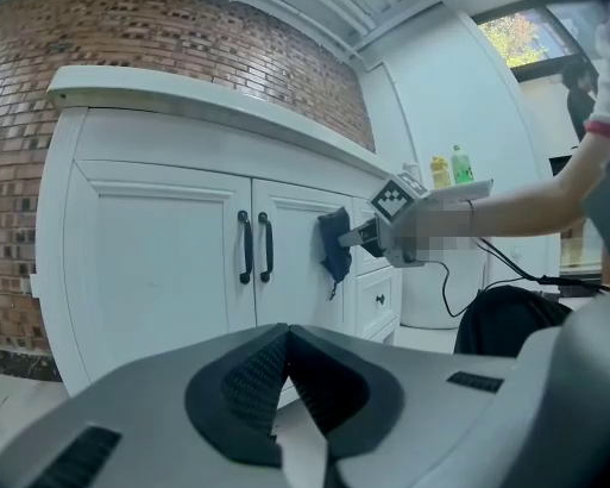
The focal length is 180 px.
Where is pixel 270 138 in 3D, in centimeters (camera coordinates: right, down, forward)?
(-6.9, -22.2, 33.6)

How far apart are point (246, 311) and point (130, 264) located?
21.2cm

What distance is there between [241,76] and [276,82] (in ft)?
0.92

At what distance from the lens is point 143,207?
0.657ft

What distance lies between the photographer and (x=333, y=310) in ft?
1.54

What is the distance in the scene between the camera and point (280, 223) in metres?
0.36

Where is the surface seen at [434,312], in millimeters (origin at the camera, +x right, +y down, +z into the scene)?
(768, 408, 928)

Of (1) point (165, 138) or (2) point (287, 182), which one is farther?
(2) point (287, 182)

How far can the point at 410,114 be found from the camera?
1555 millimetres

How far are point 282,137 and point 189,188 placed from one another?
222 millimetres

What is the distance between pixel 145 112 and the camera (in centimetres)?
17.8

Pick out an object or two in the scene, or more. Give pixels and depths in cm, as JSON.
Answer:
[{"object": "cloth", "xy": [333, 252], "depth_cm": 40.7}]

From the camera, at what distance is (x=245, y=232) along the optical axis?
1.001 ft

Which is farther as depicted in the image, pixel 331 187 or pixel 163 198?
pixel 331 187

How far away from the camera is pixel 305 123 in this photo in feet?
1.21

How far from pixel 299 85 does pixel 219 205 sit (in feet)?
4.89

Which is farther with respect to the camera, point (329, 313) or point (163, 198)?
point (329, 313)

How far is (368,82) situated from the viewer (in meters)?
1.76
